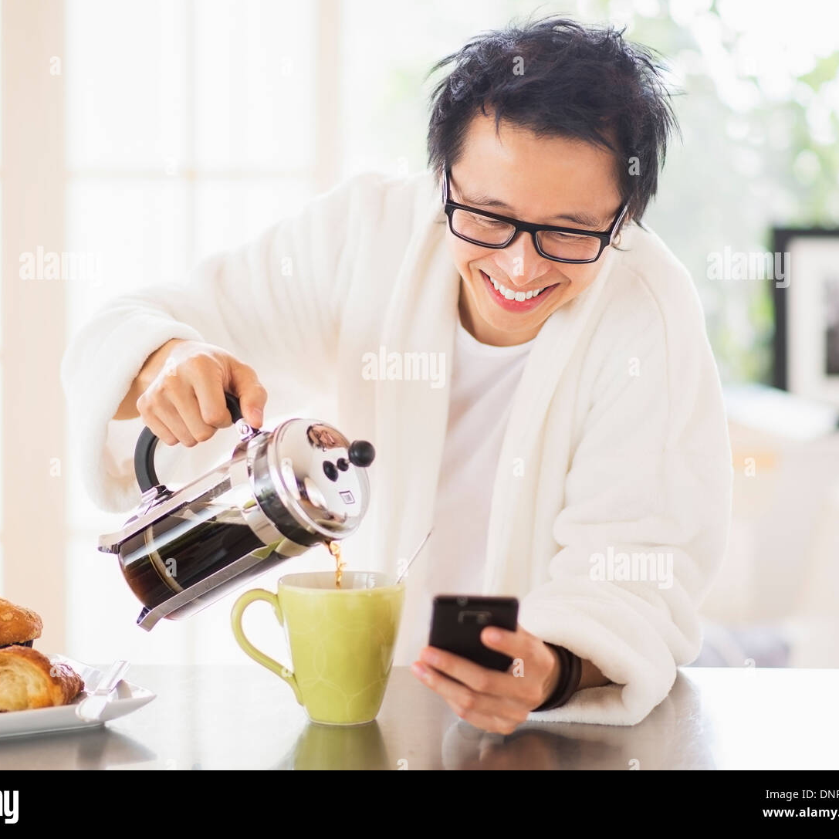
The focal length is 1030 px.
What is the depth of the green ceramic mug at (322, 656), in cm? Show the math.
Edges: (230, 625), (400, 625)
Real span ≈ 15.6 cm
Apparent span = 400 − 230 = 170 px
Depth = focal length × real span ÷ apparent span = 1030 × 15.6 ÷ 170 = 94.5 cm
